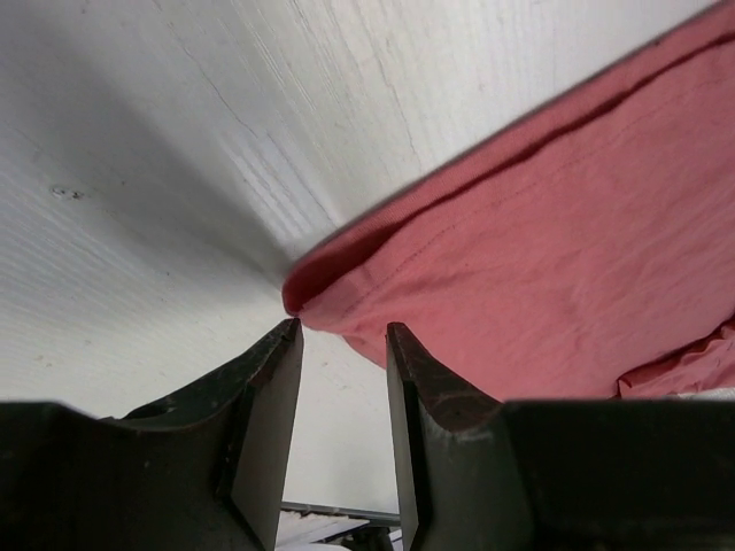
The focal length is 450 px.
Prompt: the depth at pixel (67, 186)? Measure in centimetres. Answer in a sentence.
Response: The depth at pixel (67, 186) is 10.2 cm.

Prompt: How far off is pixel (257, 488) from whoever took this picture? Measure in centimetres. Answer in a sentence.
Response: The estimated depth of pixel (257, 488) from the camera is 9.5 cm.

Prompt: Determine whether pixel (114, 103) or pixel (531, 167) is closer to the camera. Answer in a sentence.
Response: Looking at pixel (114, 103) and pixel (531, 167), the camera sits closer to pixel (114, 103).

Prompt: Who's closer to the camera, pixel (675, 38) or pixel (477, 288)? Answer in a sentence.
Response: Looking at pixel (675, 38) and pixel (477, 288), the camera sits closer to pixel (675, 38).

